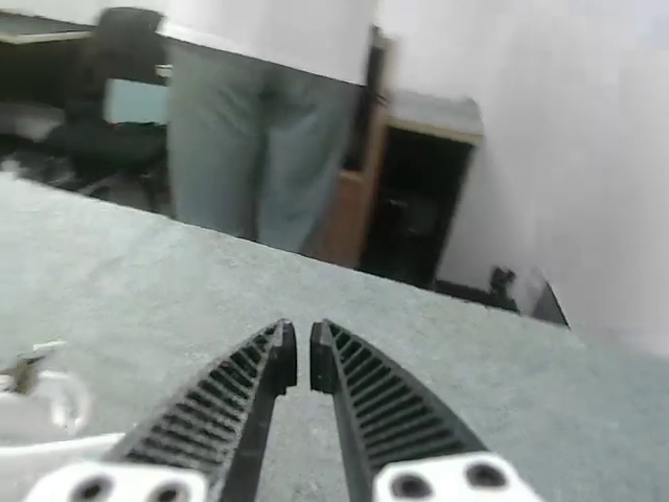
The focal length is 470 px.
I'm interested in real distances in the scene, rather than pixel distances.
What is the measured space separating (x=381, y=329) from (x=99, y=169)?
161.7cm

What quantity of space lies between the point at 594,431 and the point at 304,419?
26.4cm

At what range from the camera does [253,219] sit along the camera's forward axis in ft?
3.367

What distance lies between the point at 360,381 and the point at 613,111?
1.292m

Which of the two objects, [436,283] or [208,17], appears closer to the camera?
[208,17]

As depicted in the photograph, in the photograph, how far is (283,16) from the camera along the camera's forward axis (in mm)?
763

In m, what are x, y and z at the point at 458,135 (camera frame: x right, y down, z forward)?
(0.374, -0.316, 1.367)

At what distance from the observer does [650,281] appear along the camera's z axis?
0.937 meters

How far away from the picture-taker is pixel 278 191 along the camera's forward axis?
3.177ft

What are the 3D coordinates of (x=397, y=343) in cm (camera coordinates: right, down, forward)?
(7.2, 10.1, 48.8)

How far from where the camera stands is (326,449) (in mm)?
364

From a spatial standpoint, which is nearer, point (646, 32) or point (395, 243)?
point (646, 32)

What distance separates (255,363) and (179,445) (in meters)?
0.030

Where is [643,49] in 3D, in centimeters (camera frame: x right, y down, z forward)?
(69.1, -42.9, 103.8)

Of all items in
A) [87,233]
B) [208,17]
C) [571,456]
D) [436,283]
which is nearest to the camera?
[571,456]

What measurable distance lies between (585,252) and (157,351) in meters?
1.147

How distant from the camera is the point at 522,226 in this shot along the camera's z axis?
168.4cm

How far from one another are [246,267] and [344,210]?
2.534 ft

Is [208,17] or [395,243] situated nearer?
[208,17]

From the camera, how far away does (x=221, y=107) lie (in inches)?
33.57

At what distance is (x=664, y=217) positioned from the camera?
919 mm

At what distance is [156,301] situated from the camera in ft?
1.560

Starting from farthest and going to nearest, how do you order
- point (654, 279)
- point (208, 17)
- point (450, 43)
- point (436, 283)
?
point (436, 283)
point (450, 43)
point (654, 279)
point (208, 17)
